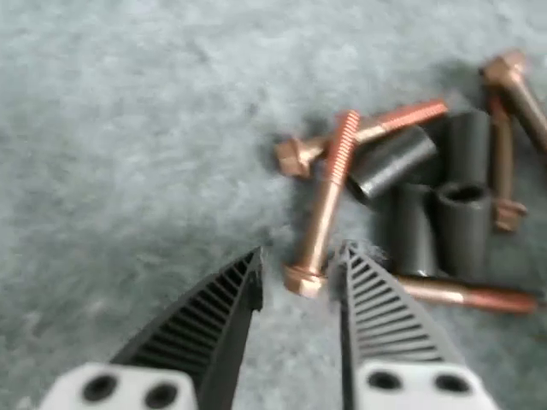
In the actual world, the point at (124, 258) is how far from the point at (126, 291)? Measure in inches. Answer in JSON.
=> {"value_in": 0.5}
distance from the point at (197, 358) to the point at (431, 270)? Measure in inches. Answer in JSON.
=> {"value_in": 3.7}
How much distance separates the camera from the point at (114, 329)? Measure in inches. Answer in JSON.
=> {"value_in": 6.2}
Do you think the point at (489, 229) or the point at (126, 291) is closer to the camera? Answer in JSON.
=> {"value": "point at (489, 229)"}
